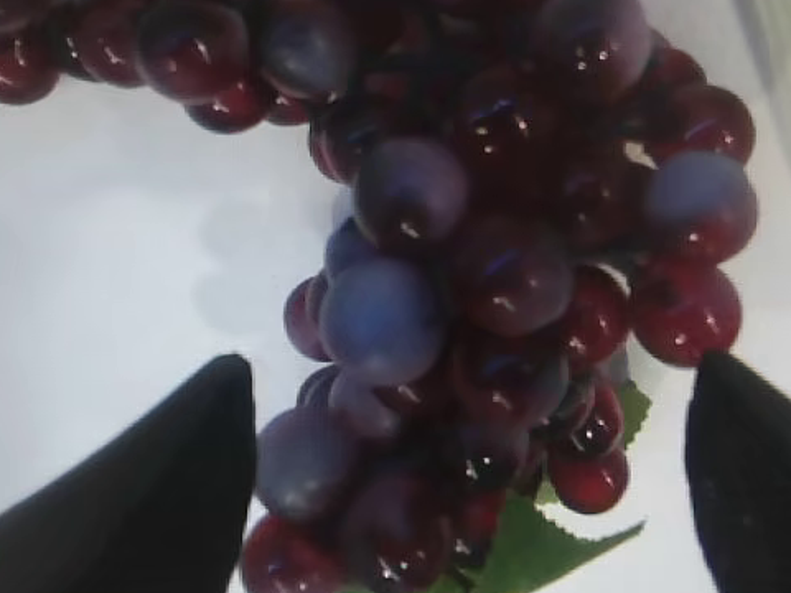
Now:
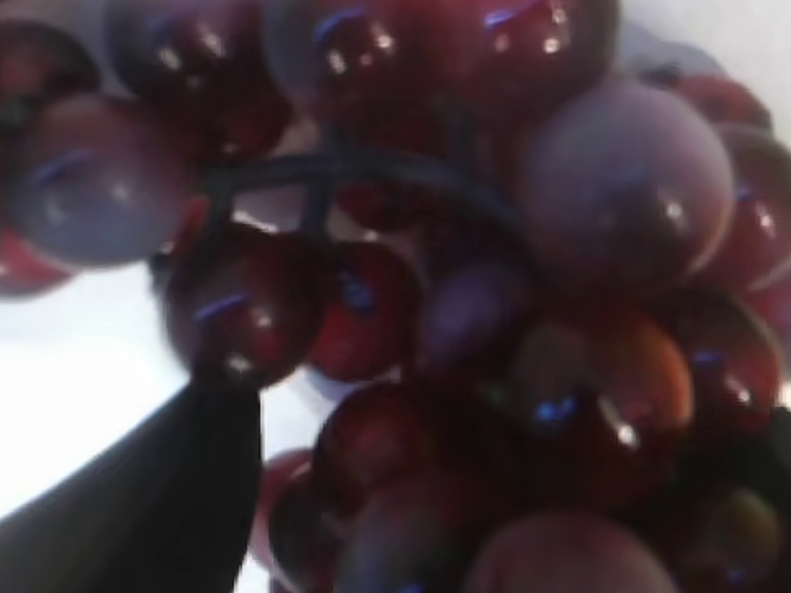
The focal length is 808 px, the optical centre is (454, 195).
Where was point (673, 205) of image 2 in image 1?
[611, 53]
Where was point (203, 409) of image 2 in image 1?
on the gripper
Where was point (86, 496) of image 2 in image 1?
on the gripper
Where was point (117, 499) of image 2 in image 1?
on the gripper
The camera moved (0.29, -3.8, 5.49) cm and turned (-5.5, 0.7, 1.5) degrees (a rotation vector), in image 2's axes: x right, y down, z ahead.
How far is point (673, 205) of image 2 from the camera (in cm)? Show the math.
Match in image 1: (611, 53)
Lens distortion: small
With the camera's turn undone = (611, 53) rotated by (5.5, -0.7, -1.5) degrees = (599, -32)
Disparity in y = -32 - 205 = -237 px
Pixels from centre = -32 - 195 = -227 px
Depth = (focal length × move down - pixels from centre × move ahead) / disparity = (808 × (-3.8) - (-227) × 5.49) / (-237) = (-3070.4 - (-1246.23)) / (-237) = -1824.17 / (-237) = 7.7 cm
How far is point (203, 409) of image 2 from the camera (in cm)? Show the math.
Match in image 1: it moves with the camera, so can't triangulate
Estimated depth ≈ 9.8 cm
